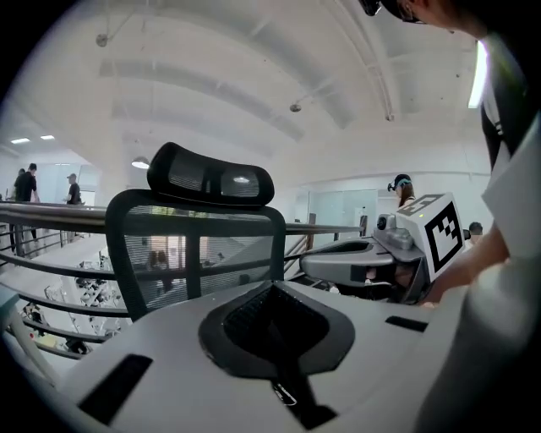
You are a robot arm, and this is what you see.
What's the z-distance of the surface at 353,132 from the camera?
(A) 4.0 ft
(B) 7.8 ft
(C) 5.6 ft
(D) 11.0 ft
B
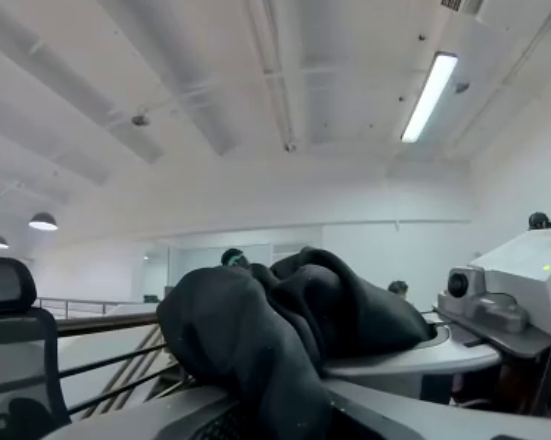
What's the z-distance of the surface at 183,189 from the camera?
(A) 12.0 ft
(B) 33.3 ft
(C) 20.0 ft
A
